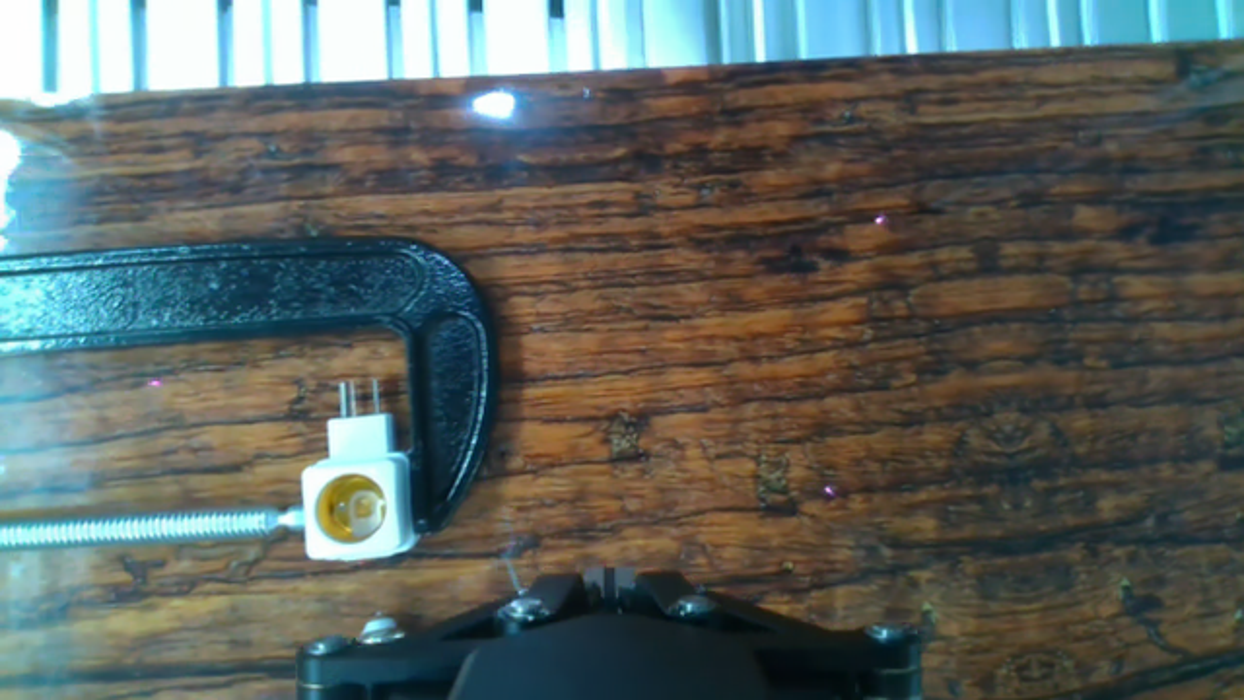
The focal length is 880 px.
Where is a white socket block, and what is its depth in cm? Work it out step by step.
Pixel: (385, 469)
Edges: (305, 511), (408, 504)
Apparent size = √((408 - 305)² + (511 - 504)²) = 103 px
True size ≈ 4.2 cm
Distance from the camera = focal length × true size / apparent size = 880 × 4.2 / 103 = 35.9 cm
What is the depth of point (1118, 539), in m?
0.454
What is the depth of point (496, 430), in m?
0.428
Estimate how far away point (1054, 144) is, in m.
0.466
